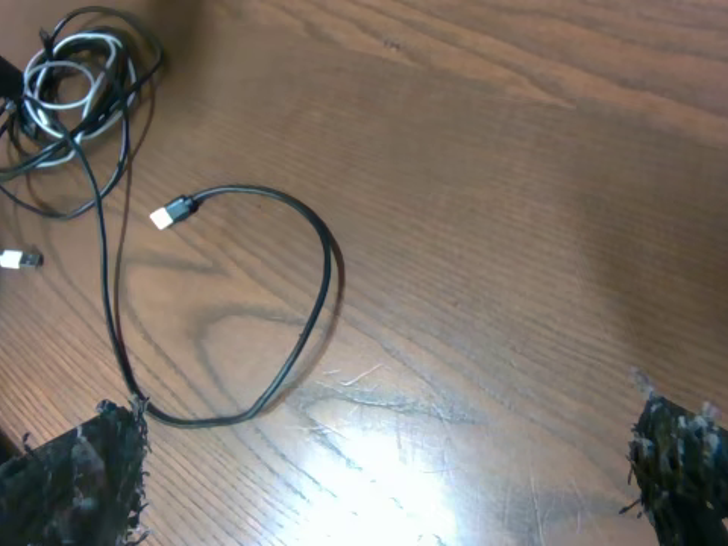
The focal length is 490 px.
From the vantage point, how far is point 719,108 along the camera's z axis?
246 mm

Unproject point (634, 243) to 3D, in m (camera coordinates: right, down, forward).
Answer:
(0.140, -0.015, 0.249)

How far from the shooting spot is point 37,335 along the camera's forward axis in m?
0.408

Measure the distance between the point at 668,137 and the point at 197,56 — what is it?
349mm

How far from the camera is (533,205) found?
0.896 feet

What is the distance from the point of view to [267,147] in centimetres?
35.5

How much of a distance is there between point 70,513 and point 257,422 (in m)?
0.242

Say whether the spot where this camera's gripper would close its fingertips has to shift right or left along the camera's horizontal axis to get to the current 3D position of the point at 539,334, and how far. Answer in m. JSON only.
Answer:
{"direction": "right", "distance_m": 0.090}

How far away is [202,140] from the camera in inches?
15.03

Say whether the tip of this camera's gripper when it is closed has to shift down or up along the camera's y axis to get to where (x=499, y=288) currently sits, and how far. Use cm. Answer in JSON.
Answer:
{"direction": "up", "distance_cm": 2.6}

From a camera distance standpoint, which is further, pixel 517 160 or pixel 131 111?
pixel 131 111

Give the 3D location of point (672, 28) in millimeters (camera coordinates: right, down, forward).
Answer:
(170, -135, 263)

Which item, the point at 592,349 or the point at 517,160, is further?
the point at 517,160

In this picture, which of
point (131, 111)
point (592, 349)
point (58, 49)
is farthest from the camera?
point (58, 49)

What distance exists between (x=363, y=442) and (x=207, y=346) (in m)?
0.129

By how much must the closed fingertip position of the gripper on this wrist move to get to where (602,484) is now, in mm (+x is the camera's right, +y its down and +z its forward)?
(113, 67, 138)

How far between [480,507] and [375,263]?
0.147m

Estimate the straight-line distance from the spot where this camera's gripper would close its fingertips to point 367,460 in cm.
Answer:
19.8

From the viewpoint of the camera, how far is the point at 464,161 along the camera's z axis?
0.966ft

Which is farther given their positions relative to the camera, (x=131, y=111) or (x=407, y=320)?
(x=131, y=111)

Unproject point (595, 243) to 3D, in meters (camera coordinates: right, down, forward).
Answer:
(0.122, -0.016, 0.256)

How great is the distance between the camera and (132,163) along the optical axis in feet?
1.334

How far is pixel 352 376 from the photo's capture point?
29.4cm

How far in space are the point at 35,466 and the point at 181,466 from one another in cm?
28.5

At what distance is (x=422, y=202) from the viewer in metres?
0.300

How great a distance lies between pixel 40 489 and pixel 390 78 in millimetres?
310

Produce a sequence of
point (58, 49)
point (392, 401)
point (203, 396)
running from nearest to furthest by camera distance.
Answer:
point (392, 401) → point (203, 396) → point (58, 49)
